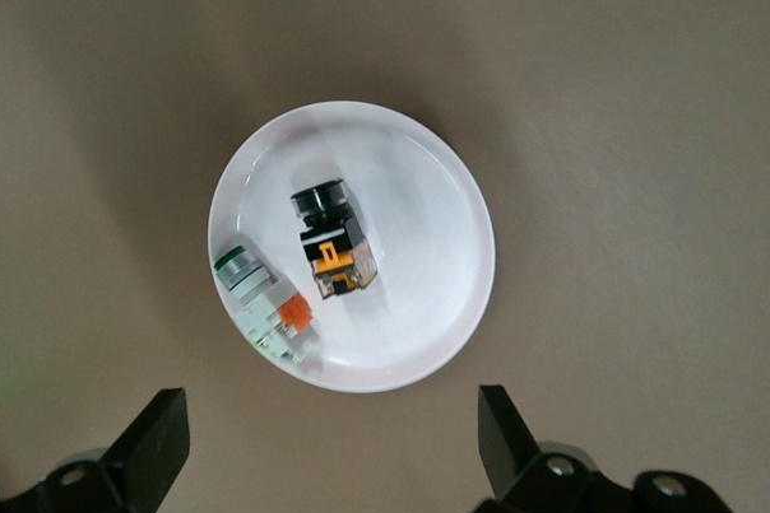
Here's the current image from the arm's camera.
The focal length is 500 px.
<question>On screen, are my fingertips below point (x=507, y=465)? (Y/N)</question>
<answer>N</answer>
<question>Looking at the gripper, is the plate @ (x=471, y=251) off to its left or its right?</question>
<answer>right</answer>
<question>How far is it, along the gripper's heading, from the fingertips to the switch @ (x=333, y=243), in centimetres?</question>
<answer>12.7 cm</answer>
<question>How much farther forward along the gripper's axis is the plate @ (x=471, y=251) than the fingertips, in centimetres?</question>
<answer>13.4 cm</answer>
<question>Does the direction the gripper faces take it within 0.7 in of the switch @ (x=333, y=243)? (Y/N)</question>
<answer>N</answer>
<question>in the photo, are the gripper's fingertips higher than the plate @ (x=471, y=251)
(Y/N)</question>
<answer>N</answer>
